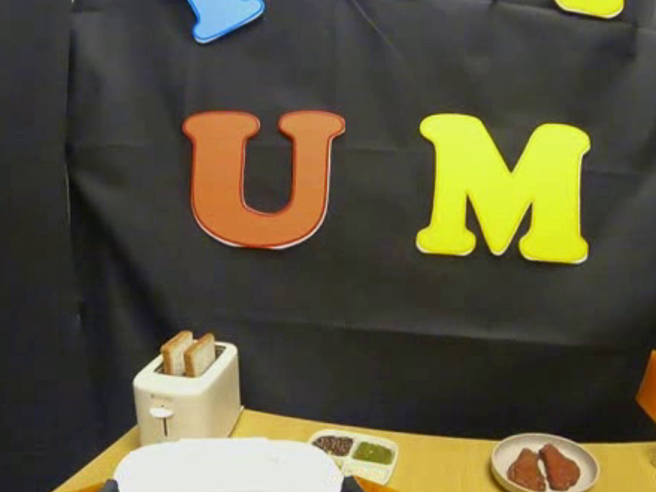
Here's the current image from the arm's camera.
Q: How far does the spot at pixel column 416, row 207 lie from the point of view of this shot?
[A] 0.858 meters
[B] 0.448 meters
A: A
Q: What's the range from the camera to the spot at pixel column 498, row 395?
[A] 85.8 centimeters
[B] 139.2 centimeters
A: A
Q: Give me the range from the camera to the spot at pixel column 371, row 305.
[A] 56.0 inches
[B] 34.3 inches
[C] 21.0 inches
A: B
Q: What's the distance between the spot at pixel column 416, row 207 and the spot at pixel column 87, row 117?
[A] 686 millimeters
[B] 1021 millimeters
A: A
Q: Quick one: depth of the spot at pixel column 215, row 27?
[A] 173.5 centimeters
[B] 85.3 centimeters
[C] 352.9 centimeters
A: B
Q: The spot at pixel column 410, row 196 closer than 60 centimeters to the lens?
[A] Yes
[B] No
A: B
